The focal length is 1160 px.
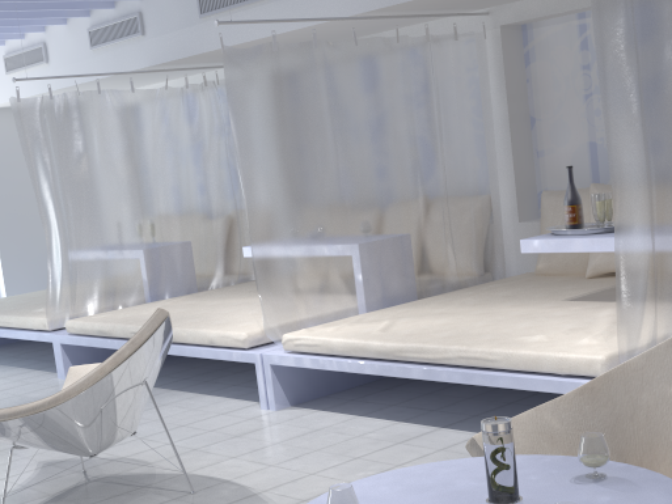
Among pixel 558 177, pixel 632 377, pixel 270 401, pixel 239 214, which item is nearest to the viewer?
pixel 632 377

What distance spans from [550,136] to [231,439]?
9.65 feet

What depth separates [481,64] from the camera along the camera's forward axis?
7071 millimetres

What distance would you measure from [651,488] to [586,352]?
214cm

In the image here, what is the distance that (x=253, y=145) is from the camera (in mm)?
5887

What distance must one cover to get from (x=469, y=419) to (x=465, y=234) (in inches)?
75.1

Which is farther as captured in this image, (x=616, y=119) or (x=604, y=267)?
(x=604, y=267)

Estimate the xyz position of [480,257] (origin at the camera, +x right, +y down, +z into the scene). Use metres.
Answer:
(0.87, 0.03, 7.08)

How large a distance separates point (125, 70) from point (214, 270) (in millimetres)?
1570

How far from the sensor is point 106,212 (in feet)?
25.8

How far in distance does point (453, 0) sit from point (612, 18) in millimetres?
2339

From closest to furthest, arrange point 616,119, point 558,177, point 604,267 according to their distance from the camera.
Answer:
1. point 616,119
2. point 604,267
3. point 558,177

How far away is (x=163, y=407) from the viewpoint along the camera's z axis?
6.32 metres

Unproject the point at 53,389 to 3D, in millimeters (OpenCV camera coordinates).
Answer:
(-1794, 871, 7262)

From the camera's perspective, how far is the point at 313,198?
6172 millimetres

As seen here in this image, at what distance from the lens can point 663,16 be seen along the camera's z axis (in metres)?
4.39

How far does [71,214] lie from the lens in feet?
25.2

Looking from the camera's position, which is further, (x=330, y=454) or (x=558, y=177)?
(x=558, y=177)

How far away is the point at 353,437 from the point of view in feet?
17.0

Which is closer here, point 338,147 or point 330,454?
point 330,454

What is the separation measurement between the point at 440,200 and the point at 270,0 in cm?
159

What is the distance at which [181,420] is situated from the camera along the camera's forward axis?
5.94m

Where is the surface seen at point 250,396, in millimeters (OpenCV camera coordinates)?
(-470, 795, 6359)
